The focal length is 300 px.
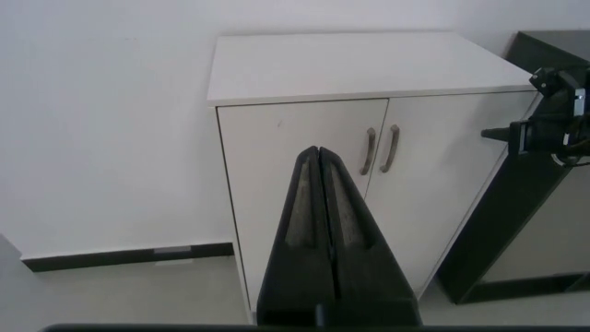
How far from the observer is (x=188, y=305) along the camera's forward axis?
3.022 feet

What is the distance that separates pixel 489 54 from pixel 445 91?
202mm

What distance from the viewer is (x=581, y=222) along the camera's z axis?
71.1 cm

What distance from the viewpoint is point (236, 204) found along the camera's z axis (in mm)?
538

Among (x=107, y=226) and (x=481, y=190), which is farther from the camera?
(x=107, y=226)

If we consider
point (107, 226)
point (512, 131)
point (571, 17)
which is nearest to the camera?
point (512, 131)

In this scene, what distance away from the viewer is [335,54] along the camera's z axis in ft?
1.778

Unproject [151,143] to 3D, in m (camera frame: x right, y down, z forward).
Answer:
(-0.355, -0.062, 0.738)

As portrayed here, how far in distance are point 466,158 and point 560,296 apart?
83.4 centimetres

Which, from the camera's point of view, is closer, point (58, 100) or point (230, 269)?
point (58, 100)

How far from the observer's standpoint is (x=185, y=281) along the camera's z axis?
0.973m

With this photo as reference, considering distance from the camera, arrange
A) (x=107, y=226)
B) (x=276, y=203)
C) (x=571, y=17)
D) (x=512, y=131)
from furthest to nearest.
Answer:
(x=107, y=226) > (x=571, y=17) > (x=276, y=203) > (x=512, y=131)

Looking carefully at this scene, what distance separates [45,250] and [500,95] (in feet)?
4.110

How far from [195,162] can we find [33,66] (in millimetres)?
379

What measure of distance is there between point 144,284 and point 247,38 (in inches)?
32.74

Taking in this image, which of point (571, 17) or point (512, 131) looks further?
point (571, 17)

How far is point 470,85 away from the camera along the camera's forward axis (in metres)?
0.460

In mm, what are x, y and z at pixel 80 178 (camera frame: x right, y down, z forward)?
(-559, 26, 773)

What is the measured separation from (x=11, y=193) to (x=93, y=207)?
0.188 m

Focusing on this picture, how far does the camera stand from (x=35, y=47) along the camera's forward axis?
1.870 ft

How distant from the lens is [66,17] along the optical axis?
1.791 ft

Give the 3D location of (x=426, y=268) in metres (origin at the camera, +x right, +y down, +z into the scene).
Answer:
(0.352, 0.269, 0.799)

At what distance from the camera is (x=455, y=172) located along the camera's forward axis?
57.6cm
